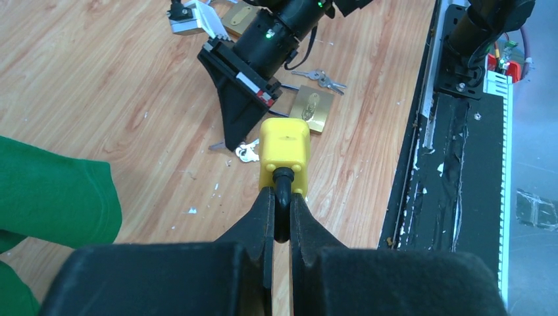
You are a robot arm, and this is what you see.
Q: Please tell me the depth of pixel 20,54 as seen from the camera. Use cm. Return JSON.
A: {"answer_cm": 43.4}
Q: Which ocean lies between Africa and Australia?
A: The Indian Ocean lies between Africa and Australia.
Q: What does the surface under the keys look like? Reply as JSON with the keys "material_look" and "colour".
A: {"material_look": "wood grain", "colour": "light brown"}
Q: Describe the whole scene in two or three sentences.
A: A wrist camera looks down past black gripper fingers at a work surface with keys and small metal items on it. Another black mechanical arm or gripper reaches in from the top. Something green is at the left, and dark equipment with metal rails is at the right.
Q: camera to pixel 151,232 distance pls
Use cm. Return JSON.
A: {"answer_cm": 33.4}
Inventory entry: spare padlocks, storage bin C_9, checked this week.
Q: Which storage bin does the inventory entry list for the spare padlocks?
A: Bin C_9
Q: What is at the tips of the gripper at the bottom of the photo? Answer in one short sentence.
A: A bright yellow, block-like object is at the gripper's tips.
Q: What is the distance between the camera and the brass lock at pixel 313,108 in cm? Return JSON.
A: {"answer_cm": 39.6}
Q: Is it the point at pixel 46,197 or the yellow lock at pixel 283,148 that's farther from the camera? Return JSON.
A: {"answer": "point at pixel 46,197"}
